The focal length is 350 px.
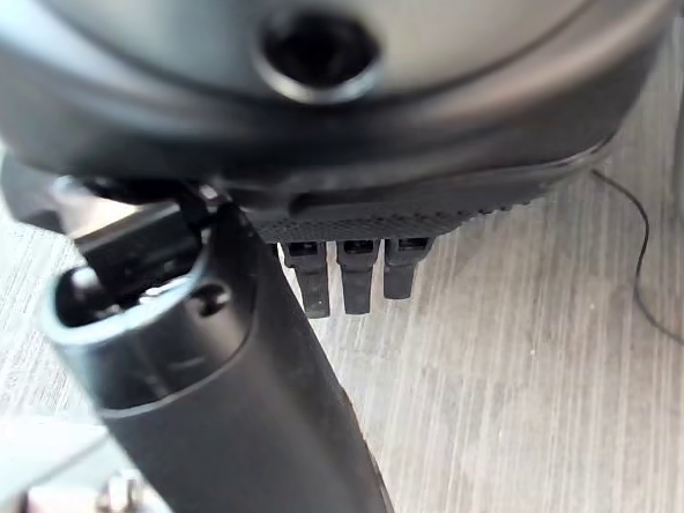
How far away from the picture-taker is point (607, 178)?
26.01 inches

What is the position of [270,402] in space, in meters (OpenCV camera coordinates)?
(-0.013, 0.027, 0.063)

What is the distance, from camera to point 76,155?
5.0cm

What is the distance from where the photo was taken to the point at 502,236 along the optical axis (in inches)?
25.63

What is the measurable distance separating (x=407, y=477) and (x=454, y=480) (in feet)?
0.263

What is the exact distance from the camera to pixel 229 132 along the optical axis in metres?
0.049

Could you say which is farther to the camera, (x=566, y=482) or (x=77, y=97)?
(x=566, y=482)

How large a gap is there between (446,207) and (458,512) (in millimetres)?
688

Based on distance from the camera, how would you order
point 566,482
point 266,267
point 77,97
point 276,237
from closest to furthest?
point 77,97, point 266,267, point 276,237, point 566,482

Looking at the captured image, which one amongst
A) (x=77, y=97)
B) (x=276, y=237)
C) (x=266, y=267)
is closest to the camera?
(x=77, y=97)

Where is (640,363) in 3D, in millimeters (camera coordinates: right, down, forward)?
(522, 187, 597)

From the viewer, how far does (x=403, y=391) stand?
609 mm

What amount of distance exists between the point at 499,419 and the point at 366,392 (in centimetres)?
23.4

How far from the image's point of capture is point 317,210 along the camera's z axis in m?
0.077

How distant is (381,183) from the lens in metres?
0.062

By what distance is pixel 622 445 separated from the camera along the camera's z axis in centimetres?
57.5

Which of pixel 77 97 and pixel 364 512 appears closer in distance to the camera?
pixel 77 97

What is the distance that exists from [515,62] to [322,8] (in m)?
0.026

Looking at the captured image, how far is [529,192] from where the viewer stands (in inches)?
2.72

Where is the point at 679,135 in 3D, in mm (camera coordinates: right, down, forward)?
(647, -231, 664)

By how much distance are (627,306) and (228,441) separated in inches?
30.35

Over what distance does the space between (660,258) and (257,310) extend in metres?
0.821

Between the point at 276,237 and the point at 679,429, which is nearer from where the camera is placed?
the point at 276,237
